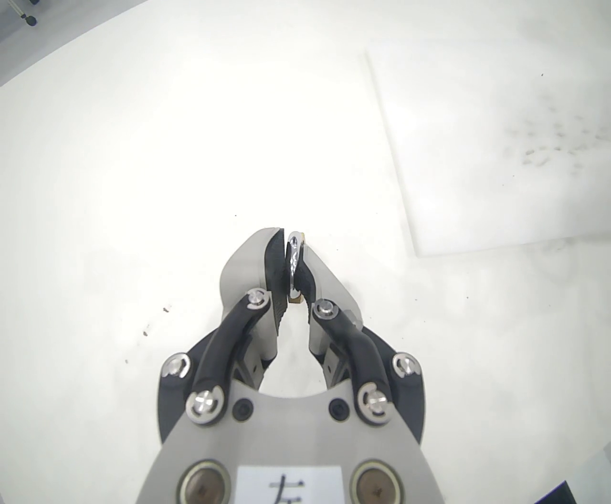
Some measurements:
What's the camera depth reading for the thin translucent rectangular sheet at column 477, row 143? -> 0.180 metres
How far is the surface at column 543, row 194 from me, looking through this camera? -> 0.170 metres
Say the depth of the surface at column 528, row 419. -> 0.150 metres
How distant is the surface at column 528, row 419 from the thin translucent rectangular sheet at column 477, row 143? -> 0.217 metres
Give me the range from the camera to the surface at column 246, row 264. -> 0.087 metres
